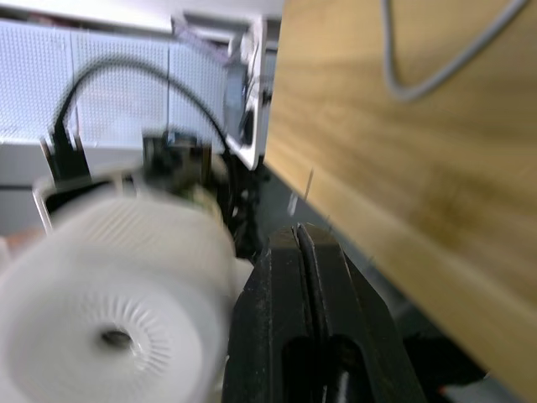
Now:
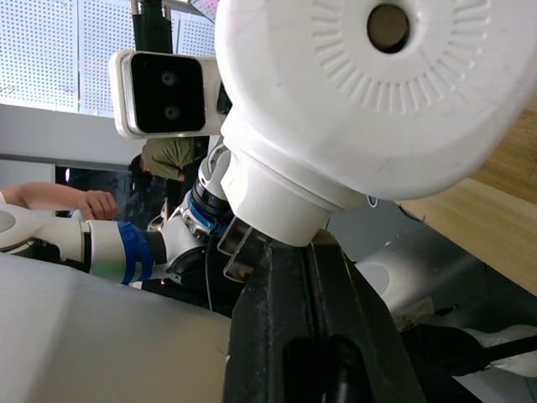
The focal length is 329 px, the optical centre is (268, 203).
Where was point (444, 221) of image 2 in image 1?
[387, 259]
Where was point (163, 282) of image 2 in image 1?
hidden
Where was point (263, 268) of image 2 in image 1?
on the gripper
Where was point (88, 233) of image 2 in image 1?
hidden
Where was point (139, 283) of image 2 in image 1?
hidden
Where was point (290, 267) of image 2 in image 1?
on the gripper
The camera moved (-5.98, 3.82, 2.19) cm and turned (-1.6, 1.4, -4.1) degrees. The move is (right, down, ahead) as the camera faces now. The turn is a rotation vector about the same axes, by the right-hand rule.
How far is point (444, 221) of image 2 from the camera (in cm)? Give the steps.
In image 1: (387, 259)
Lens distortion: small
With the camera's turn undone = (387, 259) rotated by (1.6, -1.4, 4.1) degrees = (374, 257)
Shift in x = 374 − 444 = -70 px
Pixels from centre = 374 − 268 = 106 px
Depth = (focal length × move right − pixels from centre × move ahead) / shift = (329 × (-5.98) − 106 × 2.19) / (-70) = (-1967.42 − 232.14) / (-70) = -2199.56 / (-70) = 31.4 cm
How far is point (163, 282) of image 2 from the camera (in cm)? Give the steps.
In image 1: hidden, so can't triangulate
Depth by eye ≈ 36.9 cm
